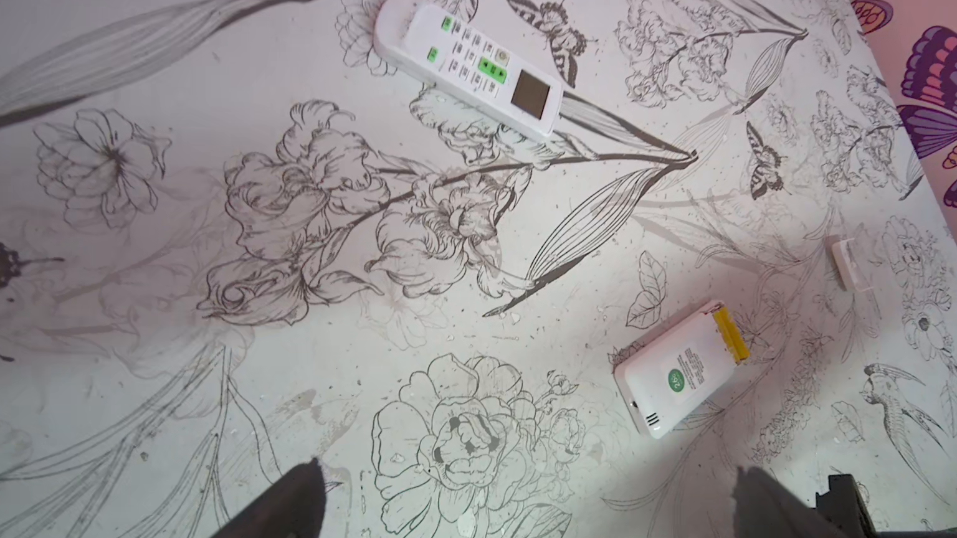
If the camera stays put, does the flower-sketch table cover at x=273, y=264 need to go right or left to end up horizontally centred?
Right
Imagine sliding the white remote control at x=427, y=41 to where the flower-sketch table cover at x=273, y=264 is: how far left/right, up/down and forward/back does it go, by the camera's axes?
Left 7.5 centimeters, down 15.0 centimeters, back 6.1 centimeters
